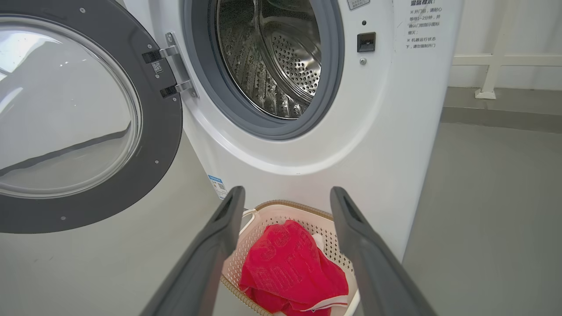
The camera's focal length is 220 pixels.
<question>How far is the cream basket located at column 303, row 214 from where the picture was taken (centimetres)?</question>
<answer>52 cm</answer>
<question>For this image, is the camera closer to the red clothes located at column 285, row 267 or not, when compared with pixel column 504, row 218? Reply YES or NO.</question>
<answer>YES</answer>
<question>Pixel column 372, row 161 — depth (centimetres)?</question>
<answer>35 cm</answer>
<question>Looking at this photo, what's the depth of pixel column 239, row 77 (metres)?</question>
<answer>0.54 m</answer>
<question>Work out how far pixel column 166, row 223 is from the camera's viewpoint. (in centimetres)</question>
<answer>78 cm</answer>
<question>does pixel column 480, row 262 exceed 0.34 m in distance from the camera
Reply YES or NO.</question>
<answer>YES</answer>
